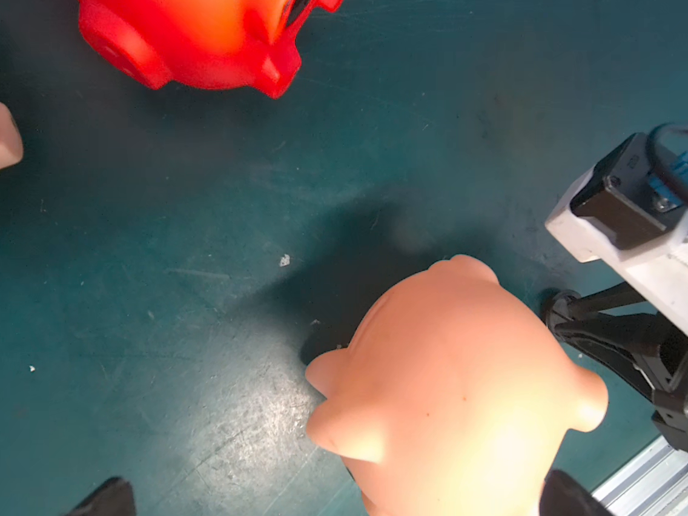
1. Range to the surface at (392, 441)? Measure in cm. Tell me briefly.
Roughly 15.5 cm.
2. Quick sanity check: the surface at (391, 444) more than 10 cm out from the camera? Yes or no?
yes
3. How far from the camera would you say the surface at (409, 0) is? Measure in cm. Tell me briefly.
Its depth is about 22.8 cm.
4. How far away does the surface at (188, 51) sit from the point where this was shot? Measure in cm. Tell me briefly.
Approximately 13.4 cm.
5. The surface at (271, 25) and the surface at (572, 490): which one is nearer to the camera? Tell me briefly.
The surface at (572, 490) is closest.
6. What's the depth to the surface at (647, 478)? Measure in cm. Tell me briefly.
Its depth is about 34.7 cm.
